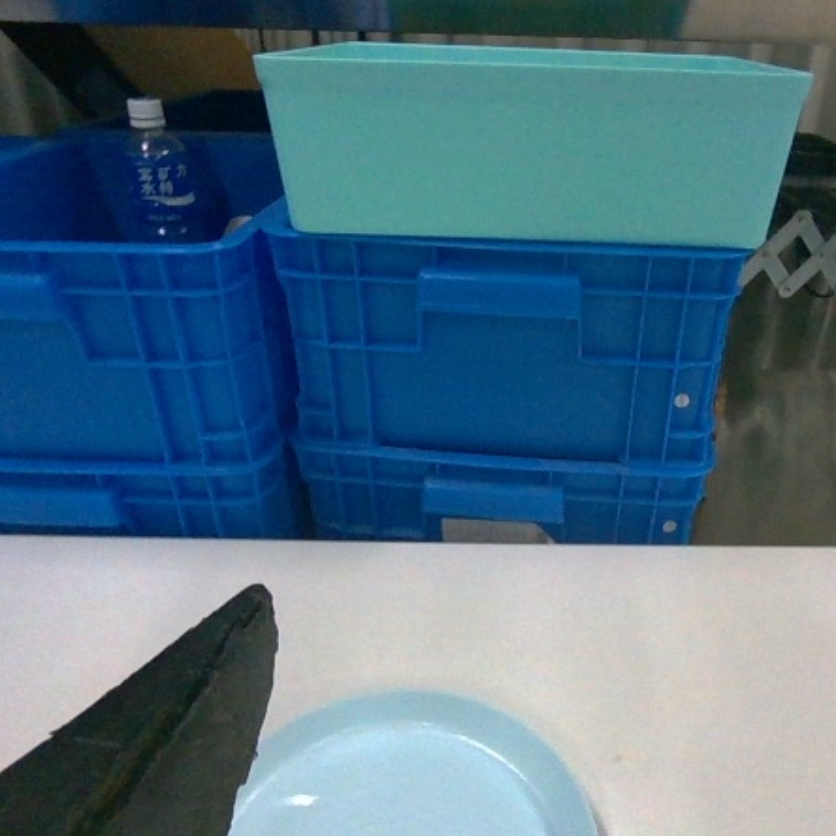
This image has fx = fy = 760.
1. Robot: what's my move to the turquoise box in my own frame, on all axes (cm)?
left: 1.0 centimetres / up: 0.7 centimetres / forward: 39.6 centimetres
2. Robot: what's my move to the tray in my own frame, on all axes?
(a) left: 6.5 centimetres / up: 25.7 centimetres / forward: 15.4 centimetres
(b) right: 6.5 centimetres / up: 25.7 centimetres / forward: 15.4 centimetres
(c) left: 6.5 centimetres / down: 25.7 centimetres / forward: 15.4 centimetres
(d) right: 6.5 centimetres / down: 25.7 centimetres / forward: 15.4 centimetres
c
